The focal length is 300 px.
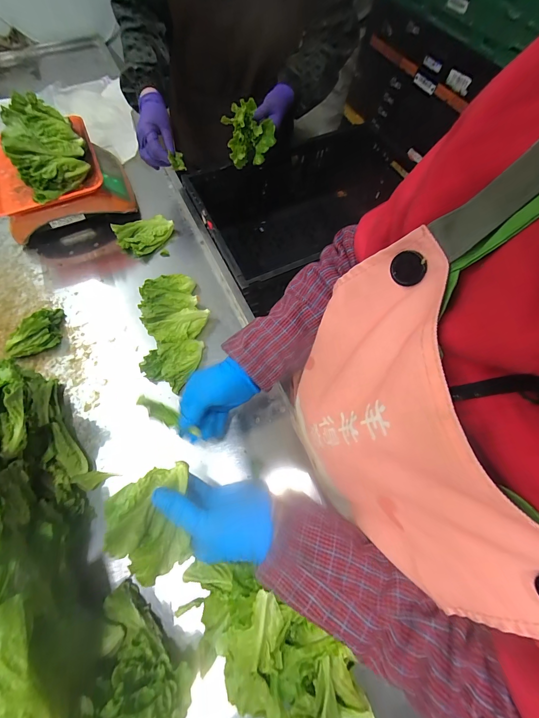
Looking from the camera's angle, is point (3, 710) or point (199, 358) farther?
point (199, 358)

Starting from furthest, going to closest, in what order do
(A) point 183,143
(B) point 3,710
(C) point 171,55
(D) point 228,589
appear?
(A) point 183,143 > (C) point 171,55 > (D) point 228,589 > (B) point 3,710

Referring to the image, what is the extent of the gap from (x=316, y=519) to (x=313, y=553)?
0.03 meters

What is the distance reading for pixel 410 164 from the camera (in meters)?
0.88

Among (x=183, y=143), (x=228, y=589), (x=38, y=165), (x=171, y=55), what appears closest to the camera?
(x=228, y=589)

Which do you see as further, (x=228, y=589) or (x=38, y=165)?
(x=38, y=165)

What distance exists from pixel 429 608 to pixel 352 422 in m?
0.17

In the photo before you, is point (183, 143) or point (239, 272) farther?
point (183, 143)

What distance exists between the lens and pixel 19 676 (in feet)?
0.82

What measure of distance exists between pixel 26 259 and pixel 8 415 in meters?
0.49

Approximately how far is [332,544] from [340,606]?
0.143ft

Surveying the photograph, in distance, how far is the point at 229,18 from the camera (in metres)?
0.58

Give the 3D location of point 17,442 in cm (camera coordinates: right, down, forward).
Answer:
(-34.0, 11.0, 38.9)

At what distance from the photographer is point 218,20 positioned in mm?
582

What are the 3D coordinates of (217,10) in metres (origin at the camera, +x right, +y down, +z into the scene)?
(-0.107, -0.714, 0.561)

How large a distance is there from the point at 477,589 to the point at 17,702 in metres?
0.36

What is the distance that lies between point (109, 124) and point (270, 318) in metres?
0.91

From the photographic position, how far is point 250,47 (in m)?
0.67

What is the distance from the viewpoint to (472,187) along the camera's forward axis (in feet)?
0.64

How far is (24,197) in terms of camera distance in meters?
0.60

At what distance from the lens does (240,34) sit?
623 mm

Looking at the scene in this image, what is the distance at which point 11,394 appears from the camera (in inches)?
14.55

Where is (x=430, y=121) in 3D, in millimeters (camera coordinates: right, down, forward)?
(447, -674, 849)
